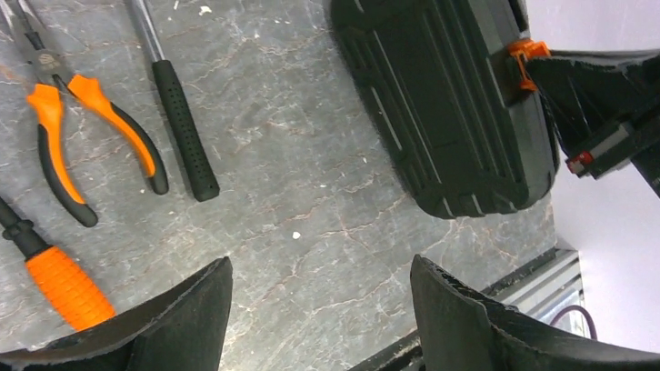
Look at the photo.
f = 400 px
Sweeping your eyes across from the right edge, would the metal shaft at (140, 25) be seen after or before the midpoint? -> after
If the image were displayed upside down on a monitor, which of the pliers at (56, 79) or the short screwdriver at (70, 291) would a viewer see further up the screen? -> the short screwdriver
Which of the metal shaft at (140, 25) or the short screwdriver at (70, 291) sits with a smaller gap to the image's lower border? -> the short screwdriver
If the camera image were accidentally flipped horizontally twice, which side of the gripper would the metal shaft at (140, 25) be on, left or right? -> left
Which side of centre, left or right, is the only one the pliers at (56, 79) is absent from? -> right
